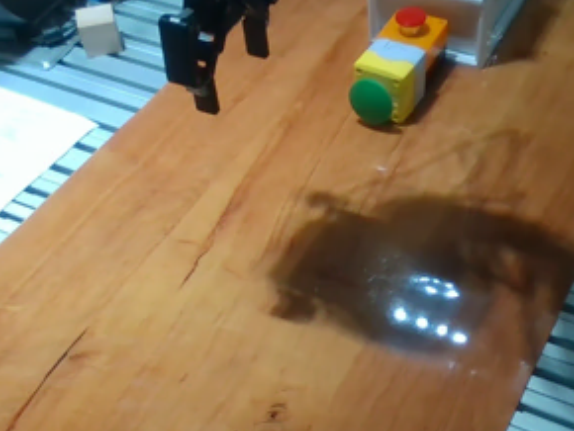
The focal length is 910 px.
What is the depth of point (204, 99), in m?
0.790
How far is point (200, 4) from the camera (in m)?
0.738
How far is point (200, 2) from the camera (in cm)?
73.7
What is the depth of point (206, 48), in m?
0.765
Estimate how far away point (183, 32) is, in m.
0.723
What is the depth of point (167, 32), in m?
0.731
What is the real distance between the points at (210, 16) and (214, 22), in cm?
0.9
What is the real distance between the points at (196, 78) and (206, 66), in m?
0.018
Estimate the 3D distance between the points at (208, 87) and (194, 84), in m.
0.030
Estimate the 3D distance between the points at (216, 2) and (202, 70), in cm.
5.6
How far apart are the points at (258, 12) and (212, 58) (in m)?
0.070
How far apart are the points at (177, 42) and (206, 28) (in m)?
0.035
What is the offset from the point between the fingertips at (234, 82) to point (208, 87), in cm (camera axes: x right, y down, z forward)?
-1.5, 1.6, -5.3
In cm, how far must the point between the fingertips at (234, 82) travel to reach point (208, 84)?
6.0
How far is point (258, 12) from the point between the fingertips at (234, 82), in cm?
6.9
